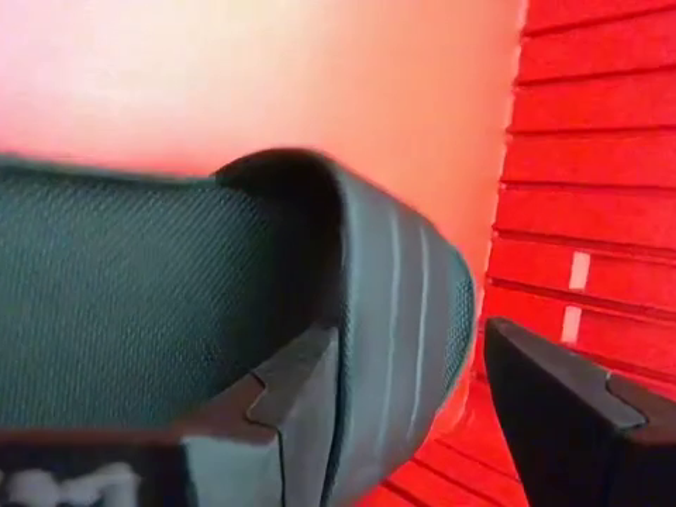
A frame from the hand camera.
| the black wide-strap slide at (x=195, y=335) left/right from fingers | 57 millimetres left |
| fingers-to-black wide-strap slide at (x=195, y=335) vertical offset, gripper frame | 8 millimetres down |
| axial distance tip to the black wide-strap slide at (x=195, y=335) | 11 millimetres |
